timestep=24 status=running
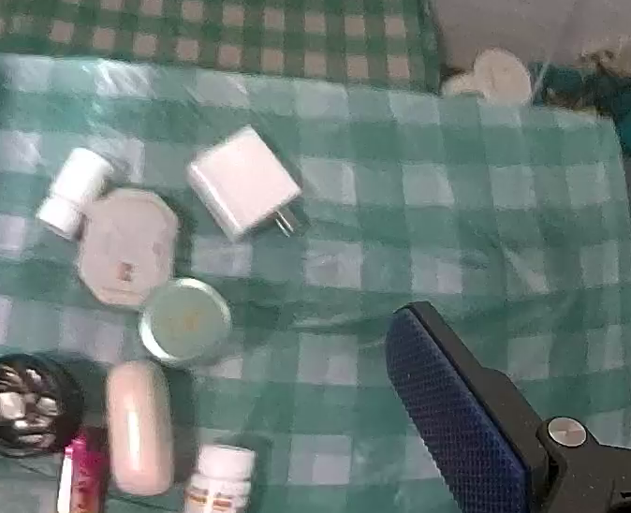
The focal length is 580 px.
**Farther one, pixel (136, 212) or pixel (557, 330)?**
Pixel (557, 330)

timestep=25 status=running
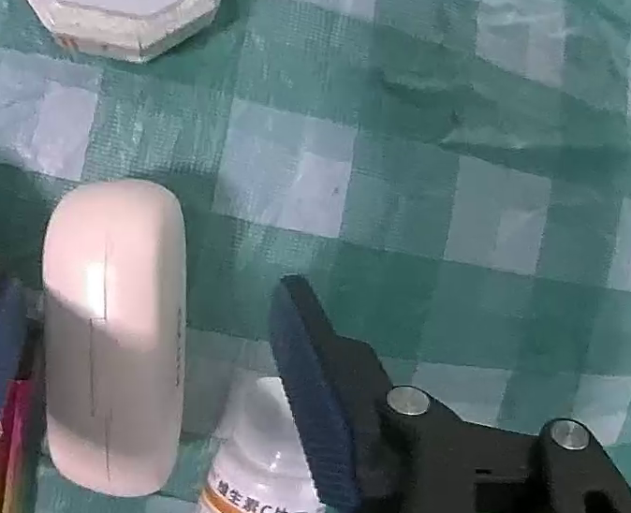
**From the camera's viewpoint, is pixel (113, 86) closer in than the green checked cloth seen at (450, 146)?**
Yes

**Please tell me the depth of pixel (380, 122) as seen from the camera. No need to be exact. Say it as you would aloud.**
Sixteen centimetres

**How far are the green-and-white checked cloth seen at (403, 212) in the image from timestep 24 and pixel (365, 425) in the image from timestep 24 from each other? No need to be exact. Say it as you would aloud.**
Fourteen centimetres

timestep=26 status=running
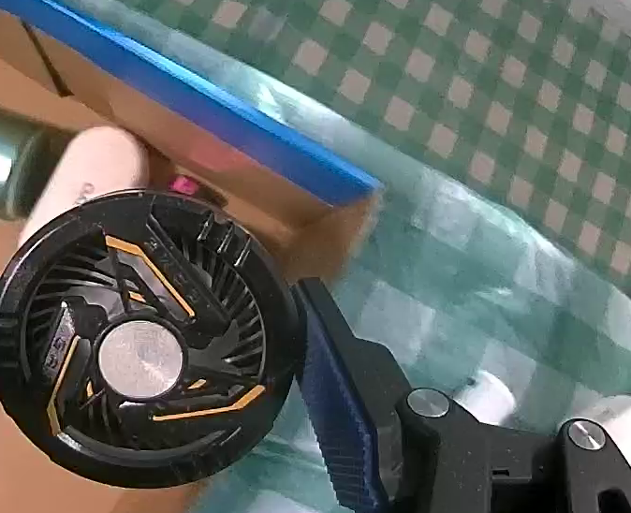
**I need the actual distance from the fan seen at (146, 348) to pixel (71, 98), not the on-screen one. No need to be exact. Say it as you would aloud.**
Eighteen centimetres

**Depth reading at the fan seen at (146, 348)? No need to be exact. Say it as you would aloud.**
Eleven centimetres

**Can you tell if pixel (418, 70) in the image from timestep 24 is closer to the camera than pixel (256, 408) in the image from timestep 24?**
No

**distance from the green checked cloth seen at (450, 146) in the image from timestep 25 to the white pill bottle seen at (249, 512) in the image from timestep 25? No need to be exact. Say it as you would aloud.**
Eleven centimetres

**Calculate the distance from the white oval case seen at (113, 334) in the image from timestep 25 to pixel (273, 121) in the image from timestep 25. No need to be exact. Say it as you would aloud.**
Seven centimetres

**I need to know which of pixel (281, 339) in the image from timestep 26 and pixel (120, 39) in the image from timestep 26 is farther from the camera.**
Pixel (120, 39) in the image from timestep 26

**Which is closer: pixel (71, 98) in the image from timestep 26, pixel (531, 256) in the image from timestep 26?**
Pixel (71, 98) in the image from timestep 26

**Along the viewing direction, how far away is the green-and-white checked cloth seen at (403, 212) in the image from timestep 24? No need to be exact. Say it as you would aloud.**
Thirty-eight centimetres

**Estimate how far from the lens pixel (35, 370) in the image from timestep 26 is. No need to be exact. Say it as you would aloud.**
Ten centimetres

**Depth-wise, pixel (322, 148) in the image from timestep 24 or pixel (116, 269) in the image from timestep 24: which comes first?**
Pixel (116, 269) in the image from timestep 24

